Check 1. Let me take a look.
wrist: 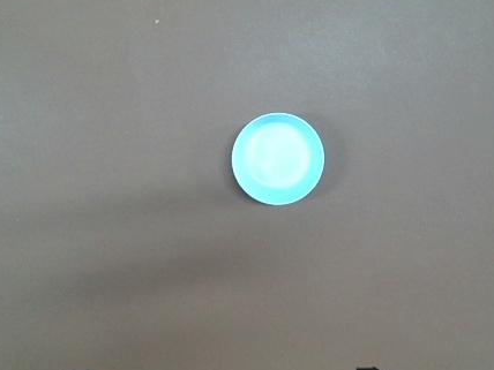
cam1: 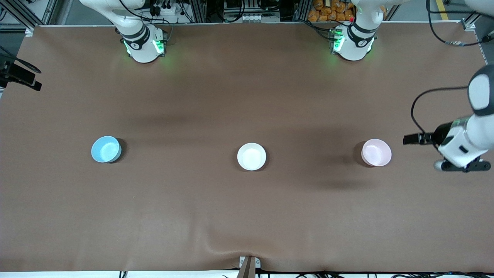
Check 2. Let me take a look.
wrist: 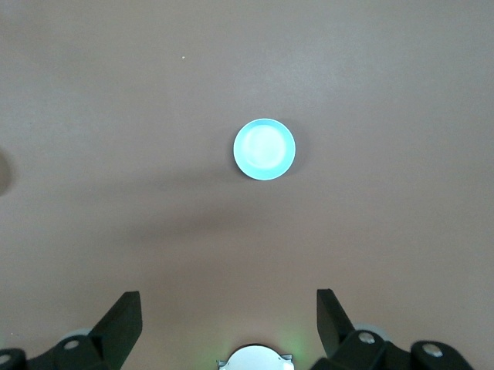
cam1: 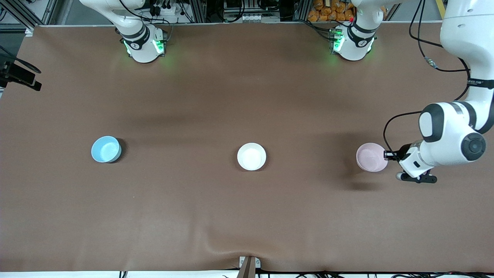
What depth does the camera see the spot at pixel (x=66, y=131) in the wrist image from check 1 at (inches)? around 25.0 inches
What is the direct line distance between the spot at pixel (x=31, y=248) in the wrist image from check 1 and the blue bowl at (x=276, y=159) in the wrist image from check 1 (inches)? around 15.3 inches
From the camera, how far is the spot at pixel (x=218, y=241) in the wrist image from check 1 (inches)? around 25.7 inches
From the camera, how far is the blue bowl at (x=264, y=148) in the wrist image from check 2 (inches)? around 24.3 inches
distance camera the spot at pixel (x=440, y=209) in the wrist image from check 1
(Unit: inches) around 24.8 inches
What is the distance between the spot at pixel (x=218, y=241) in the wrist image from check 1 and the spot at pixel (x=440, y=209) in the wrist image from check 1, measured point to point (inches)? around 12.7 inches
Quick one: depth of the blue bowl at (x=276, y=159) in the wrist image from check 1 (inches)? around 24.5 inches
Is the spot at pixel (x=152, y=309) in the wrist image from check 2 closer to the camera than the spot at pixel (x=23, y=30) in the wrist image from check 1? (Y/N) N
